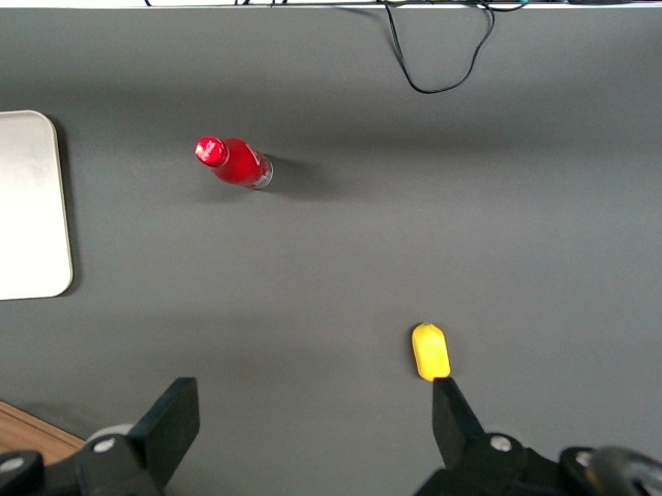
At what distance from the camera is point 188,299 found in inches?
24.39

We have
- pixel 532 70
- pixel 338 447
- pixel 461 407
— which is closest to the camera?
pixel 461 407

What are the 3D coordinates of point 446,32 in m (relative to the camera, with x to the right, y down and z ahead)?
(0.153, -0.298, 0.578)

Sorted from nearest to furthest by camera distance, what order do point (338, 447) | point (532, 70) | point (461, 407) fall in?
1. point (461, 407)
2. point (532, 70)
3. point (338, 447)

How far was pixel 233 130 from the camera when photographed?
0.595 m

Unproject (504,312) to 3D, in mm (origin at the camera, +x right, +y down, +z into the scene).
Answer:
(250, 102, 617)

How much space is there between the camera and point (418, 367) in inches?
24.12

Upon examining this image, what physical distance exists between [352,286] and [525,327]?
0.268m

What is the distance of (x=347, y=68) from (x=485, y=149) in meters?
0.230

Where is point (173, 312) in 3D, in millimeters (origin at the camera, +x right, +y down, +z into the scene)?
(-248, 103, 623)

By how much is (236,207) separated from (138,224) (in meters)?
0.148

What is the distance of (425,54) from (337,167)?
200mm

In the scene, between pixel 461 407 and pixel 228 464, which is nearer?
pixel 461 407

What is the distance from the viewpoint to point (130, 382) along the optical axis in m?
0.636

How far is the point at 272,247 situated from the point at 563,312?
0.444 metres

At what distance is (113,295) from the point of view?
0.621 m

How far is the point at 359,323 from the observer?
0.620 metres

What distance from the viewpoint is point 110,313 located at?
625 millimetres

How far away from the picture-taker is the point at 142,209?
1.996 feet

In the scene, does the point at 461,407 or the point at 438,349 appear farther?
the point at 438,349

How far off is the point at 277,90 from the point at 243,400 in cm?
47.0

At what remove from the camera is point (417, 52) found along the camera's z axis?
581mm
